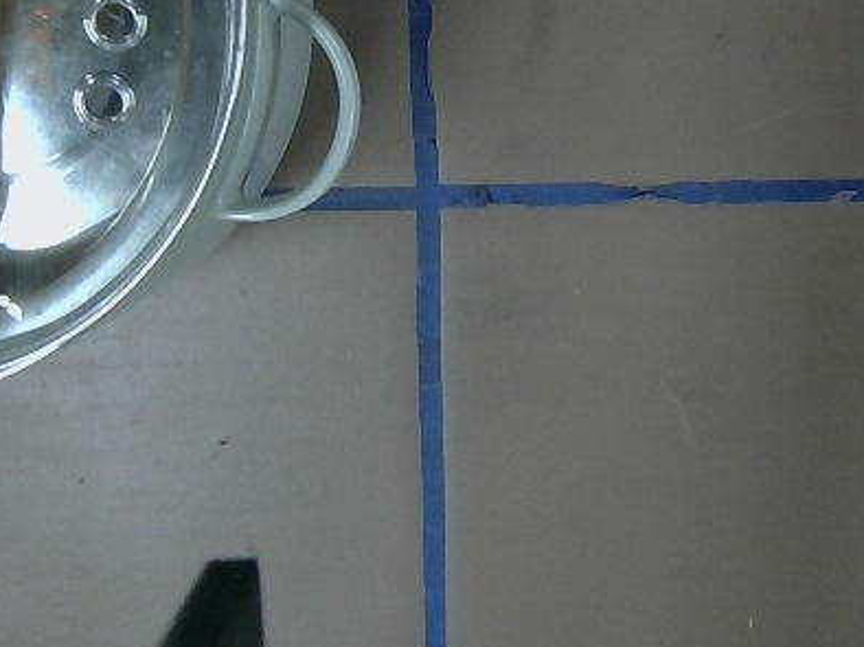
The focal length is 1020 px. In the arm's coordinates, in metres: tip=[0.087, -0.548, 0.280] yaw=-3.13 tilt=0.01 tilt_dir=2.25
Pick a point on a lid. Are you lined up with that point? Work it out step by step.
Lid: at (14, 97)
Spot straight below the gripper: (517, 268)
Error right in the picture: about -0.182 m
Error up in the picture: about 0.077 m
Picture right, in the arm's axes = (cos(yaw), sin(yaw)) = (cos(-3.13), sin(-3.13)) = (-1.000, -0.012)
Picture up, in the arm's axes = (-sin(yaw), cos(yaw)) = (0.012, -1.000)
Move = error right * picture right + error up * picture up = -0.182 * (-1.000, -0.012) + 0.077 * (0.012, -1.000) = (0.183, -0.075) m
New position = tip + move = (0.087, -0.548) + (0.183, -0.075) = (0.270, -0.623) m
Distance to move = sqrt(0.183^2 + (-0.075)^2) = 0.198 m
Lined up (within 0.02 m)? 0.198 >= 0.02, so no
